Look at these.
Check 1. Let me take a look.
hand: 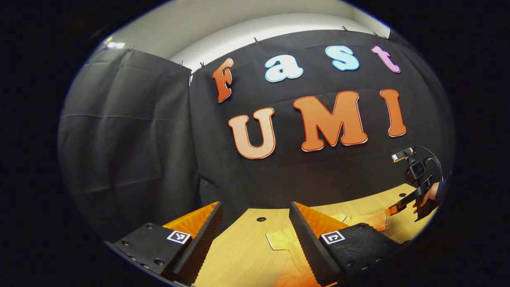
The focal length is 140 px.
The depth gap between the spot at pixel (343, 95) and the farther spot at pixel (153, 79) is 4.6in.
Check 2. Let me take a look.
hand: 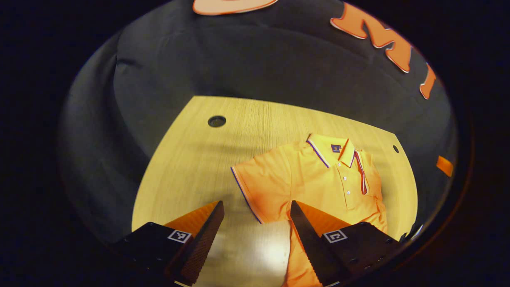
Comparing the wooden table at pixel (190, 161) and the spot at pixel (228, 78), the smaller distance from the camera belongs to the wooden table at pixel (190, 161).
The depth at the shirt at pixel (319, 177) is 11.3in.
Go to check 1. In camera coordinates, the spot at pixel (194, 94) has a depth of 39.2in.
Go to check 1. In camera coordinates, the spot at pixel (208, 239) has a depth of 3.3in.
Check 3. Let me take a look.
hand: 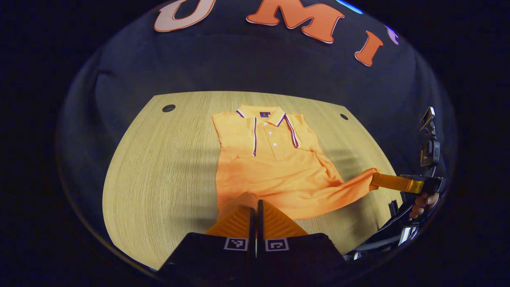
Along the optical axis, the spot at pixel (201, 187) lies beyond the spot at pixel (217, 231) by 6.8in.
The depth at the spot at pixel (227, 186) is 10.2in.
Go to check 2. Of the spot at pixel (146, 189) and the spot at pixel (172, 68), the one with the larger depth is the spot at pixel (172, 68).
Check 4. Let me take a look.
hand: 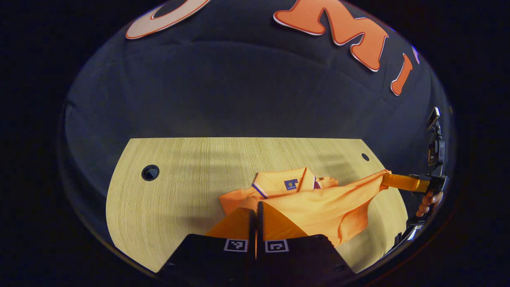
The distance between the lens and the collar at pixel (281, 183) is 12.7in.
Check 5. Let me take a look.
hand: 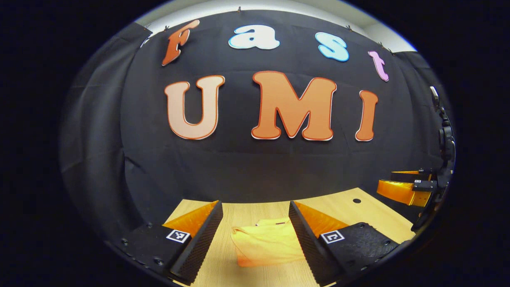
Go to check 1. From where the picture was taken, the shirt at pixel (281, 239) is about 16.5in away.
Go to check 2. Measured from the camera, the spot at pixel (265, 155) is 12.8in away.
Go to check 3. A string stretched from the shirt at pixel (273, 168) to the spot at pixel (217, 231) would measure 9.5in.
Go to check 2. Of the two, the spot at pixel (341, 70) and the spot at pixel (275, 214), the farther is the spot at pixel (341, 70).
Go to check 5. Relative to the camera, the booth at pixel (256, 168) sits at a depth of 23.4in.
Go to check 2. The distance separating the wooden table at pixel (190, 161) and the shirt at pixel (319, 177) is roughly 12.4in.
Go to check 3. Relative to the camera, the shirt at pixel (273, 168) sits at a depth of 12.2in.
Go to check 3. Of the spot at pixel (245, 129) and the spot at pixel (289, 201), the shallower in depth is the spot at pixel (289, 201).
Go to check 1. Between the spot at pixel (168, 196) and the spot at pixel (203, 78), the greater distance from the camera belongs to the spot at pixel (203, 78).
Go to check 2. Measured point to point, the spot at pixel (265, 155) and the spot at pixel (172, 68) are 18.9in apart.
